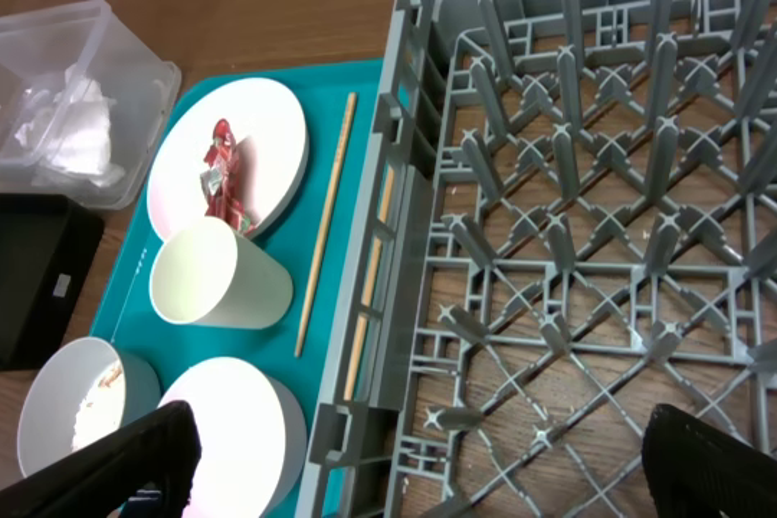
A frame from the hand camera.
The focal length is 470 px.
Query: Still short of the white cup seen at [219, 287] after the jaws advance 40 centimetres straight ahead?
[A] Yes [B] No
Result: B
Query: Which way should the end effector shift to line up with the white cup seen at [219, 287], left or right?
[A] left [B] right
Result: A
